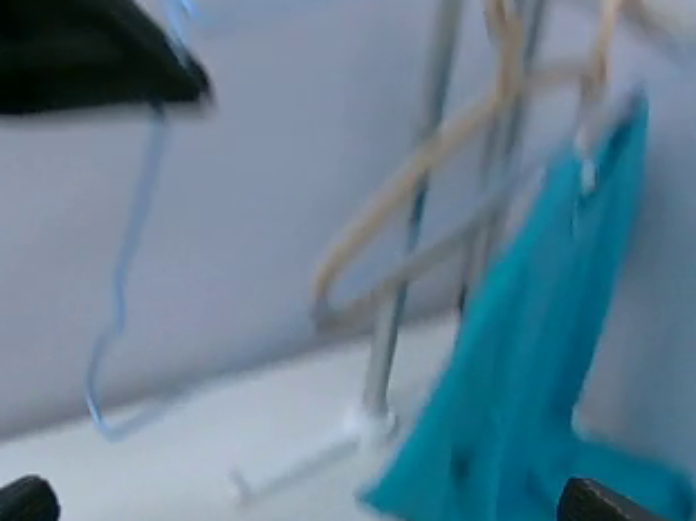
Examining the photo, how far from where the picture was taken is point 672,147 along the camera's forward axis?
816mm

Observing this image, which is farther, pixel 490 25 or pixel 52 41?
pixel 490 25

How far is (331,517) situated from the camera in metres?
0.848

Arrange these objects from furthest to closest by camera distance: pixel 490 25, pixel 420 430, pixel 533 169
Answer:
1. pixel 533 169
2. pixel 490 25
3. pixel 420 430

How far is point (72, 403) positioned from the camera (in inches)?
36.76

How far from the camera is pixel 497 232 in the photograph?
1079 mm

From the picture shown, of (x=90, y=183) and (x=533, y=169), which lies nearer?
(x=90, y=183)

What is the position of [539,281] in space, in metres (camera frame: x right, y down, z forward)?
(0.124, 0.015, 0.575)

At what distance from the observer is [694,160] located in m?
0.795

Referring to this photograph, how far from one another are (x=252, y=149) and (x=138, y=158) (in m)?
0.116

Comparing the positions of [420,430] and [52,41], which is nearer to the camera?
[52,41]

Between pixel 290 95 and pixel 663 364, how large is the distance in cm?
45.2

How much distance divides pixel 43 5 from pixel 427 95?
1.388 ft

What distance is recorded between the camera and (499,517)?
2.652ft

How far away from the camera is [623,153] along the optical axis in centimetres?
72.0

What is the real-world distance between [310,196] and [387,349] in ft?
0.624

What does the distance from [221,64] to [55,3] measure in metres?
0.509

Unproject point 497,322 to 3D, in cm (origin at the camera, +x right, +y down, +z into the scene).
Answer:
(8.7, 3.7, 51.7)

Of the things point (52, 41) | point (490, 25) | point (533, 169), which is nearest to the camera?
point (52, 41)

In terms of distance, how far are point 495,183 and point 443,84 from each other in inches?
14.20

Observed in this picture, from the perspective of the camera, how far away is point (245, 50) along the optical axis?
0.823m

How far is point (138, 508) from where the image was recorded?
33.00 inches

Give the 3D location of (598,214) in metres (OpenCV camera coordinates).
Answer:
(0.201, -0.035, 0.724)
